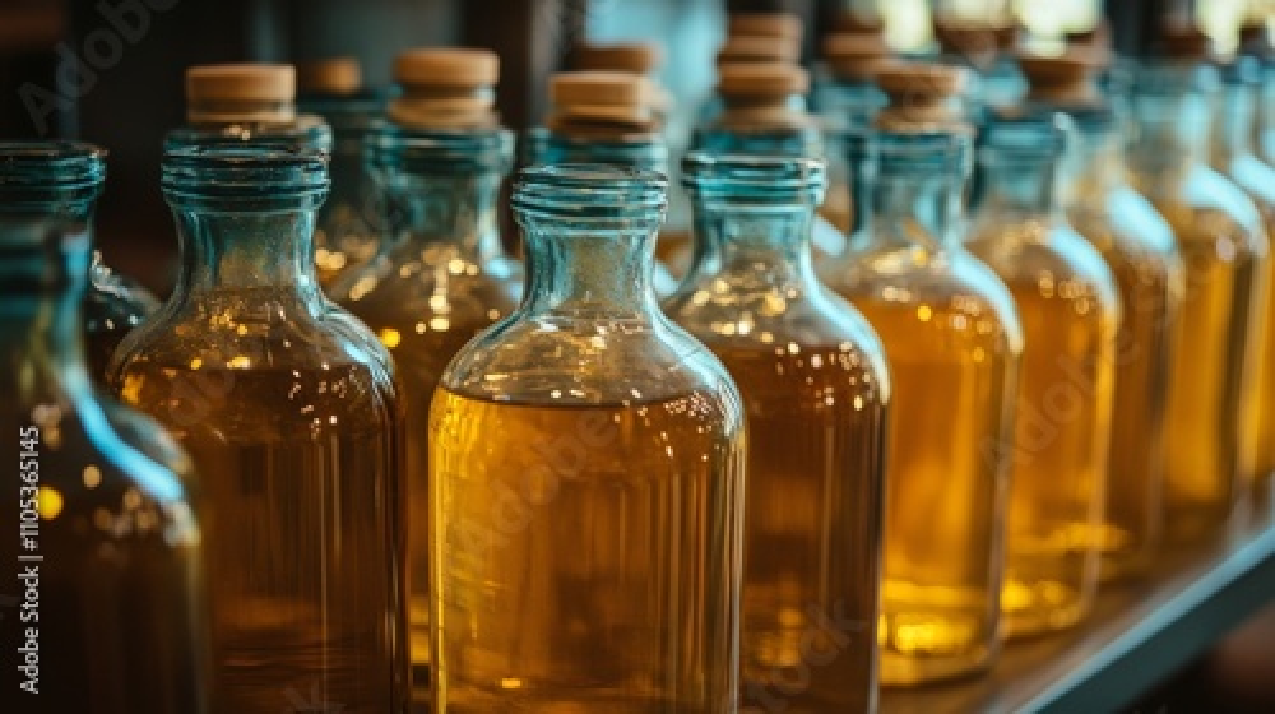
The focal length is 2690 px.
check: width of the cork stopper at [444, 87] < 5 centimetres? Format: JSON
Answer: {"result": true}
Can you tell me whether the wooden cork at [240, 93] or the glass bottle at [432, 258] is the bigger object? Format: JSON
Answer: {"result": "glass bottle"}
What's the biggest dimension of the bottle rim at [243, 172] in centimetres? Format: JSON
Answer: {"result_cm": 4.4}
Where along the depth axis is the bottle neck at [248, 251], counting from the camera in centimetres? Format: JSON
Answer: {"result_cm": 73.7}
